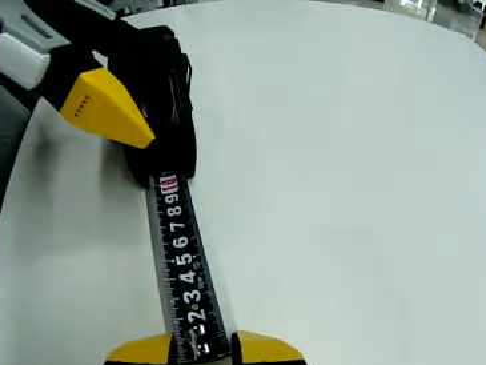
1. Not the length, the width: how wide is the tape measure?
around 2.4 centimeters
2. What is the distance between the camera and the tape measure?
around 12.7 centimeters
